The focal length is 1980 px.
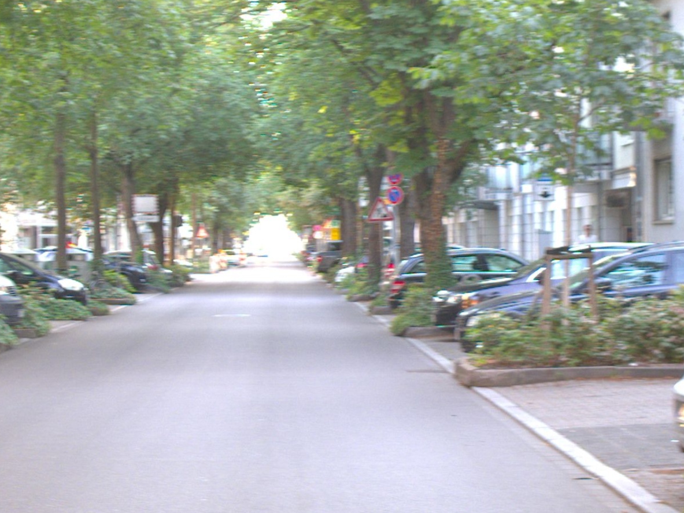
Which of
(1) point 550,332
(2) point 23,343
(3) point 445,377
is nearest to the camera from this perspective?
(1) point 550,332

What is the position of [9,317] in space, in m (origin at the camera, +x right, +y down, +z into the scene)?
(-5.20, 0.95, 30.84)

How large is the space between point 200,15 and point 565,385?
26459 mm

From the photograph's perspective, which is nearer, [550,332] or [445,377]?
[550,332]

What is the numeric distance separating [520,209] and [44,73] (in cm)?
4072

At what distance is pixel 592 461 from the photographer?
1448 centimetres

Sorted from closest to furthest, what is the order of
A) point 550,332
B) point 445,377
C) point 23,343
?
point 550,332 → point 445,377 → point 23,343

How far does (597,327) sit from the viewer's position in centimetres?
2210

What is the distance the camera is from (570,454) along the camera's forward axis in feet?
50.1

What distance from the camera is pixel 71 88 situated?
132 ft

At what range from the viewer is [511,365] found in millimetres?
22497

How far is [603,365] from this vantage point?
72.5ft

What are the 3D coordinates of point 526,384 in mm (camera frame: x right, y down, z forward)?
(2012, 1394, 21724)

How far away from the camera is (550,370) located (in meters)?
21.7

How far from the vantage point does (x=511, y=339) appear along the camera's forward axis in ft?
73.7

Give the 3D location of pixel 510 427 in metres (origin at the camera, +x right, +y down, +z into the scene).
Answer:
(1.48, 1.50, 17.52)

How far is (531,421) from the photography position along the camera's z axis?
59.4ft

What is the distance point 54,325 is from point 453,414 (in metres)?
18.4

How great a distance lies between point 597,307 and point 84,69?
1872 centimetres

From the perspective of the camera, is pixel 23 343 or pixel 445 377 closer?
pixel 445 377

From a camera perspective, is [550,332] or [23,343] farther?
[23,343]

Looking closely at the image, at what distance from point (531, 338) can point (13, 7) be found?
14.0 metres

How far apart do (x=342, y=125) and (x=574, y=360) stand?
1502 inches
